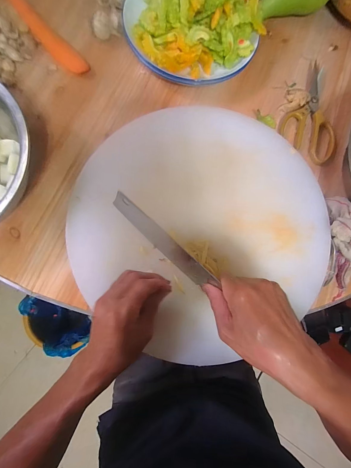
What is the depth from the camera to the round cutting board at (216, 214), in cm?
35.6
